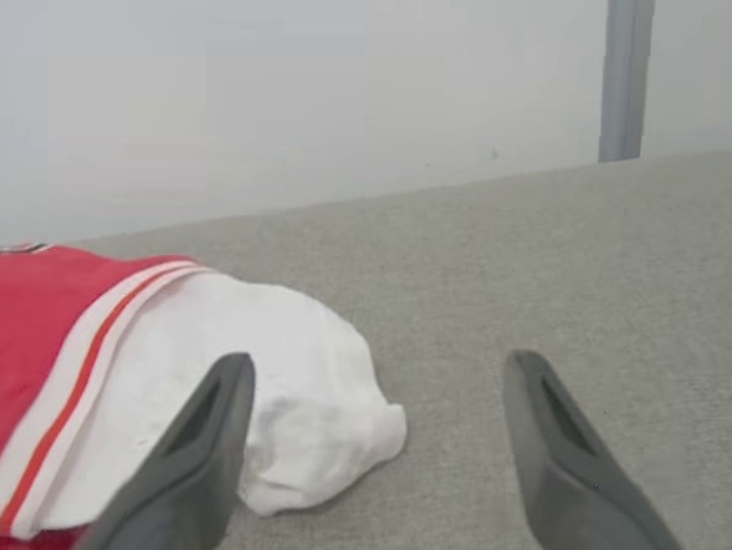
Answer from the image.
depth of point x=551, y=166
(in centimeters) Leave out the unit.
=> 58.3
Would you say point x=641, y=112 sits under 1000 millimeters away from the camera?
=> yes
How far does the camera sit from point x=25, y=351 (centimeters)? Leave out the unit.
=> 20.2
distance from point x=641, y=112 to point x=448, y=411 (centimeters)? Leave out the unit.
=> 50.1
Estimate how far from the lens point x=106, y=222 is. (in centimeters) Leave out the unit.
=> 56.7
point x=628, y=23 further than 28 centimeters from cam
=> yes
